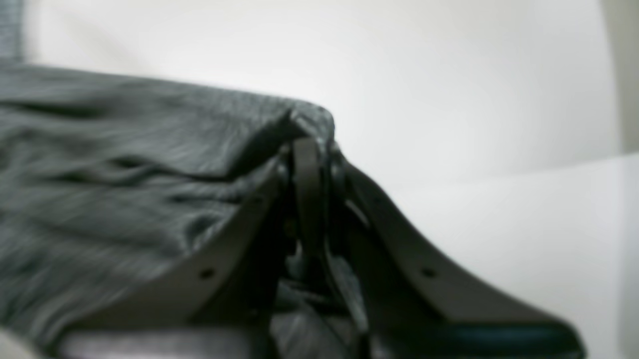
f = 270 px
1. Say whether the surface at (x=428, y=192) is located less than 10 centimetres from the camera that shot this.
No
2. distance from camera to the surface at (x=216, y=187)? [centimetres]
18.4 centimetres
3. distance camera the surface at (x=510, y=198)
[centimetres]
18.6 centimetres
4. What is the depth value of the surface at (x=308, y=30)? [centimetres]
22.1 centimetres
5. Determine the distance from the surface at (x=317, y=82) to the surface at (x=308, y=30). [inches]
1.9 inches
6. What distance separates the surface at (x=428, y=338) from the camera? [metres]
0.036 metres
